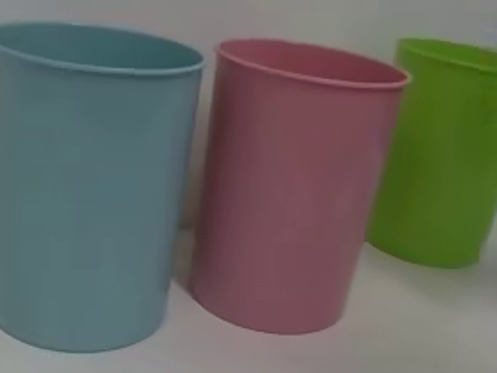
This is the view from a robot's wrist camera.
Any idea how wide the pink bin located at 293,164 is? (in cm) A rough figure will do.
13
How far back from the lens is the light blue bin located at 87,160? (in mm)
443
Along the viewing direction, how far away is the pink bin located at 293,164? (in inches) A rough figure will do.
20
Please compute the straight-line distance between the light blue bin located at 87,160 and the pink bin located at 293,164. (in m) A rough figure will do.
0.15
